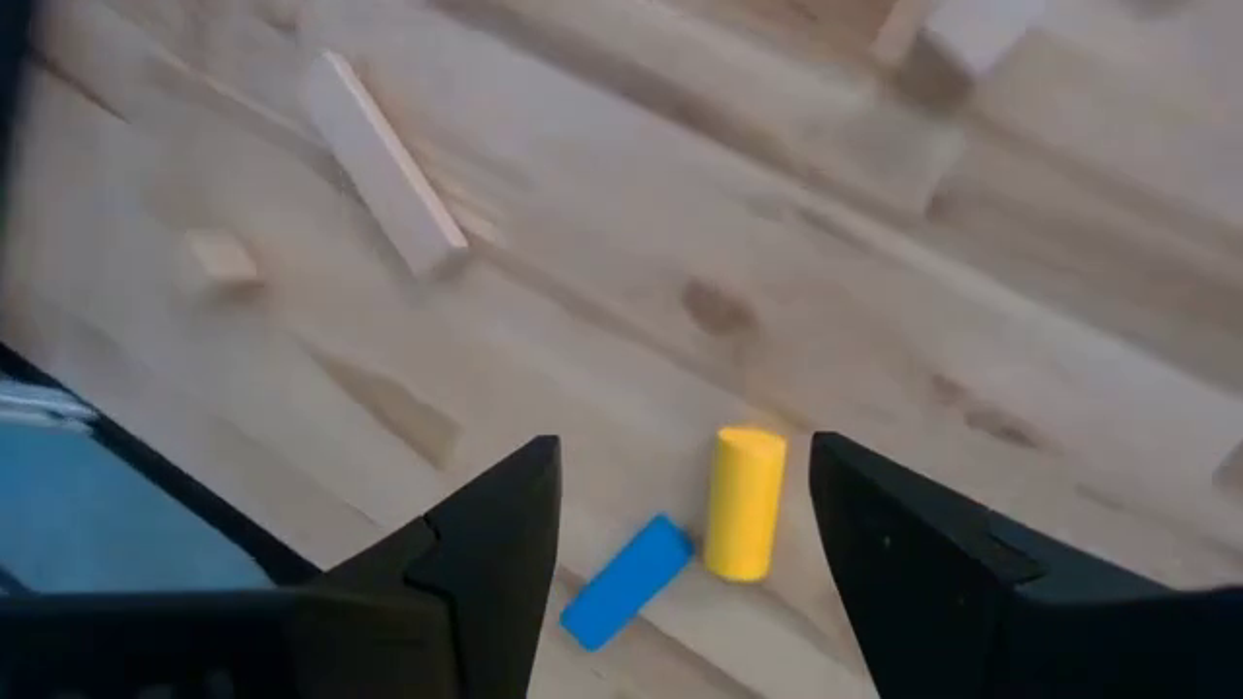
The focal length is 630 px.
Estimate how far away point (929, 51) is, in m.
0.247
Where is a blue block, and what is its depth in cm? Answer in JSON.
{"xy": [657, 552], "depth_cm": 29.4}
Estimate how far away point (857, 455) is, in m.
0.096
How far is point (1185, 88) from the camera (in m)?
0.225
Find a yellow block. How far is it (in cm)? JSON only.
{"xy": [744, 501], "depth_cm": 27.0}
